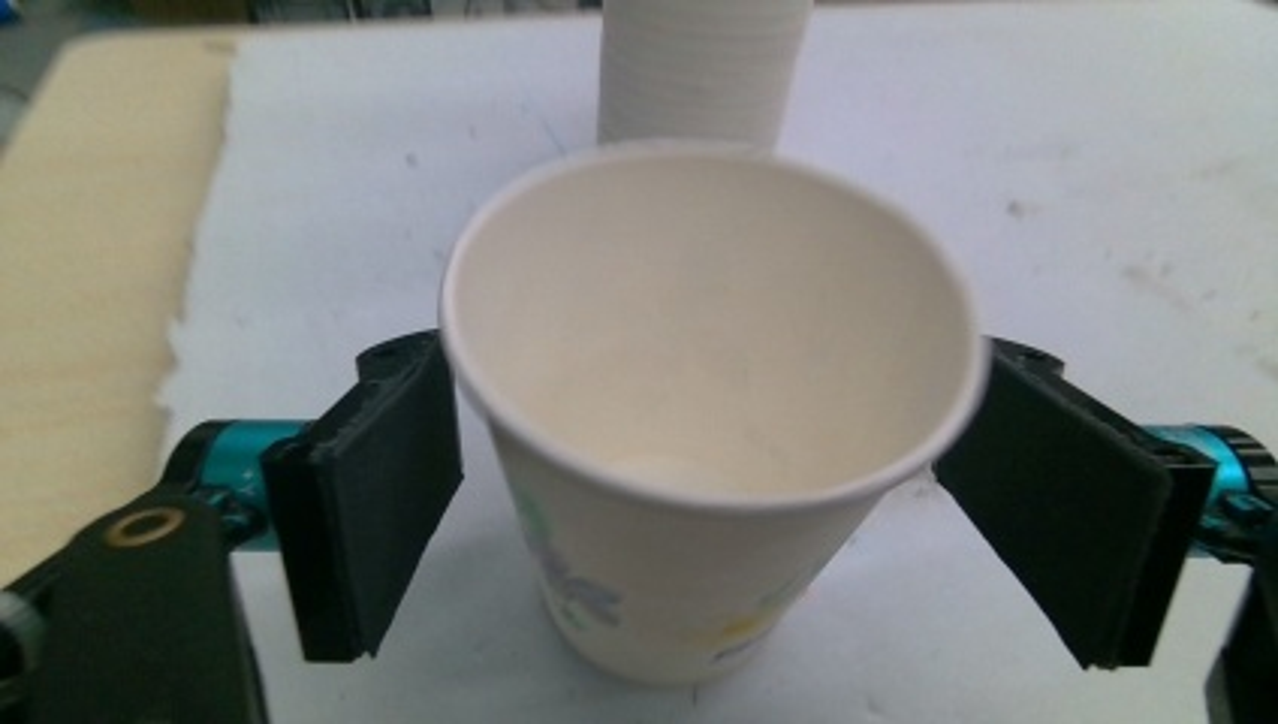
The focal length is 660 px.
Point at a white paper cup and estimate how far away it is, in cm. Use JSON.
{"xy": [715, 348], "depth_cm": 13.3}
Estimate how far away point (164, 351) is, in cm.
19.6
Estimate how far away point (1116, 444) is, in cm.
7.1
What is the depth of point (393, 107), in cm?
28.8
